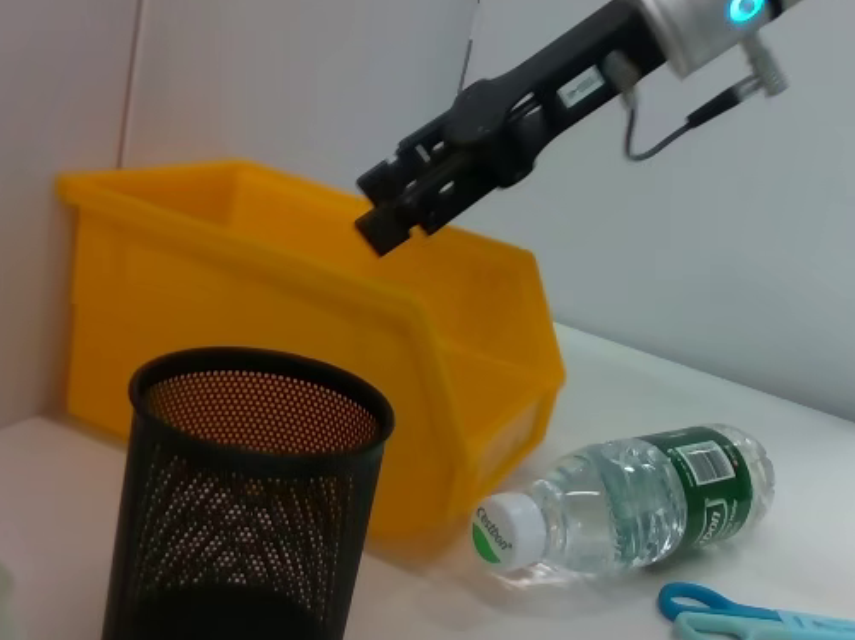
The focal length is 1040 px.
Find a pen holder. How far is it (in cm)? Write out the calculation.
Pixel: (270, 475)
Edges: (119, 534), (358, 560)
Size in the image = √((358 − 119)² + (560 − 534)²) = 240 px
Physical size ≈ 7.4 cm
Depth = focal length × physical size ÷ size in the image = 1040 × 7.4 ÷ 240 = 32.1 cm
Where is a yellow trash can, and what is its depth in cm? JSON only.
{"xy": [236, 253], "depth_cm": 44.3}
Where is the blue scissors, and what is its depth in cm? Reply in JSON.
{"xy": [698, 611], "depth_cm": 46.0}
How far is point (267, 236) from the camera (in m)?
0.582
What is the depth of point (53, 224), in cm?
47.4
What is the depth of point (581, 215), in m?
0.851
